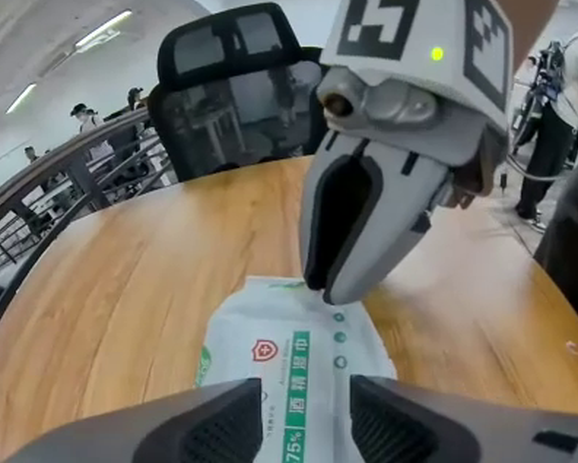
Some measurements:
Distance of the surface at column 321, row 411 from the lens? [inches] Approximately 3.6 inches.
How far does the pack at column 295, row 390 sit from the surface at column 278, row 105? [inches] Approximately 25.0 inches.
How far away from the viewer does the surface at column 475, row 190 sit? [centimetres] Approximately 10.7 centimetres.
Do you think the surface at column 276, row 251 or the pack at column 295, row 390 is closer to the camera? The pack at column 295, row 390.
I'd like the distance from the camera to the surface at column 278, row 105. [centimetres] Approximately 57.2 centimetres.
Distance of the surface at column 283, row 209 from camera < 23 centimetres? No.
